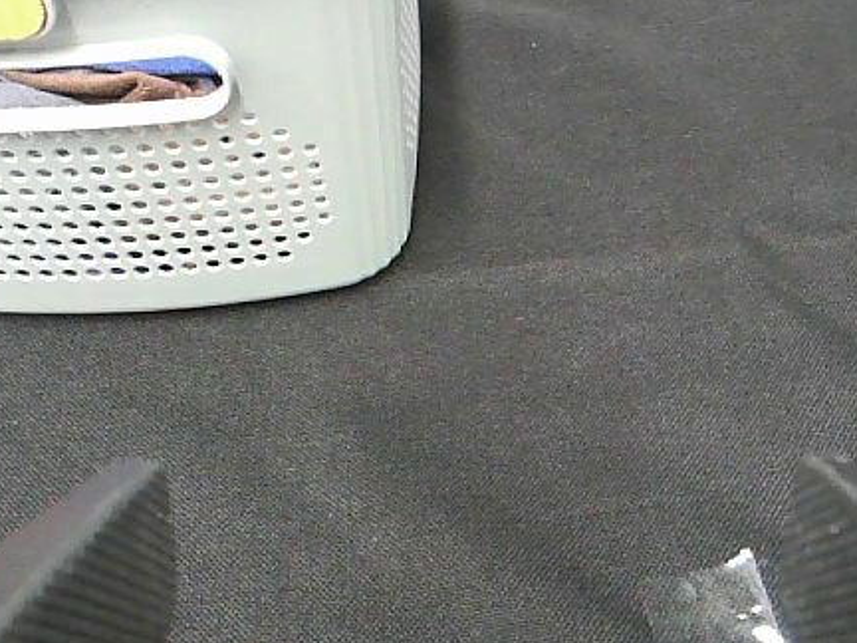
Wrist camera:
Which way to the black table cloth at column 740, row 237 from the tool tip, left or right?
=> Right
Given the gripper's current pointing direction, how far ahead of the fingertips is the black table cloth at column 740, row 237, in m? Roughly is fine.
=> 0.36 meters
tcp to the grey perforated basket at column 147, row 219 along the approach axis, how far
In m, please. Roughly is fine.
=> 0.29 meters
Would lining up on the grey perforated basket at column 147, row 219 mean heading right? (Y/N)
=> N
